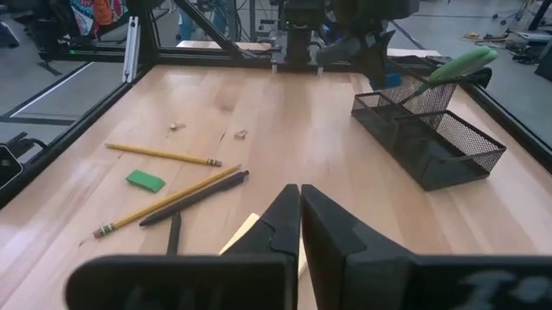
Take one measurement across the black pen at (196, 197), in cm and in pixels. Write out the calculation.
Real size ~ 14.2 cm
Opposite edges: (140, 225), (248, 173)
Size in the image = sqrt((248 - 140)**2 + (225 - 173)**2) = 120 px
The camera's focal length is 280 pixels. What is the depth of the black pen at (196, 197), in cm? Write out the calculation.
Depth = focal length * real size / size in the image = 280 * 14.2 / 120 = 33.1 cm
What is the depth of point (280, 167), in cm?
39.6
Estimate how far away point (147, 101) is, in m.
0.542
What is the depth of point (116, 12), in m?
3.195
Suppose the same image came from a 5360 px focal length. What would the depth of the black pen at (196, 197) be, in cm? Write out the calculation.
Depth = focal length * real size / size in the image = 5360 * 14.2 / 120 = 634.3 cm
